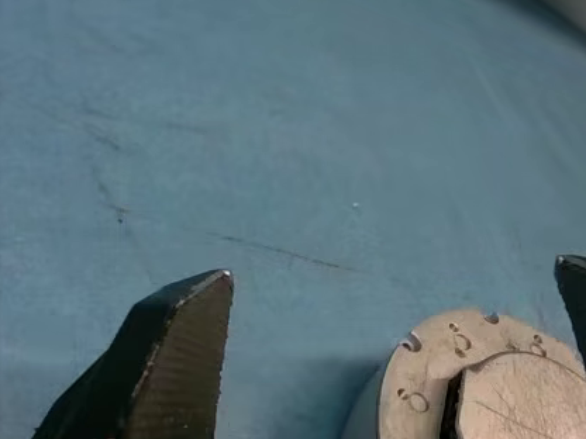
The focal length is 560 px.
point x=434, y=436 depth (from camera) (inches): 5.2
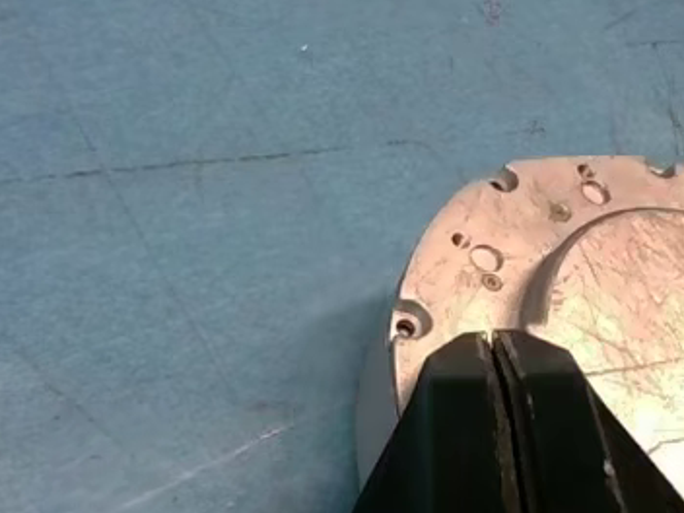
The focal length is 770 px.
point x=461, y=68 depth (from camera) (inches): 7.7
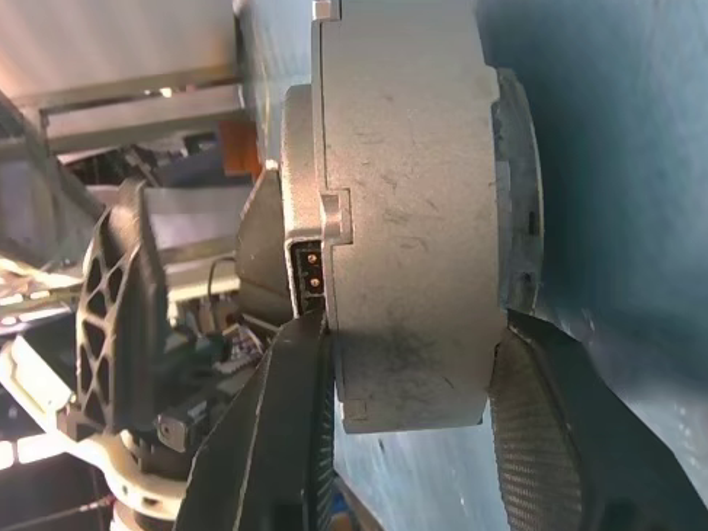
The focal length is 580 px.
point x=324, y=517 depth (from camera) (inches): 2.8
